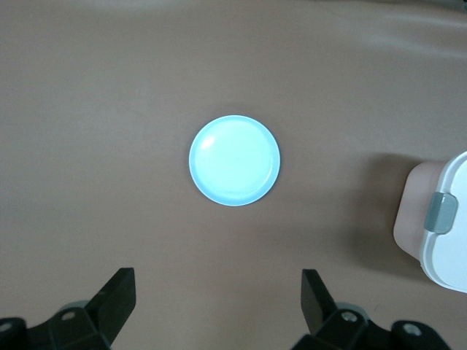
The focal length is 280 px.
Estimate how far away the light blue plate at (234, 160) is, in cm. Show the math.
Real size ~ 18.6 cm
Opposite edges: (234, 115), (234, 205)
Size in the image = 205 - 115 = 90 px
Depth = focal length * real size / size in the image = 280 * 18.6 / 90 = 57.9 cm
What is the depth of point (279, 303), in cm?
62.3
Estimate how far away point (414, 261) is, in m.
0.616
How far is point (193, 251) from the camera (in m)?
0.615
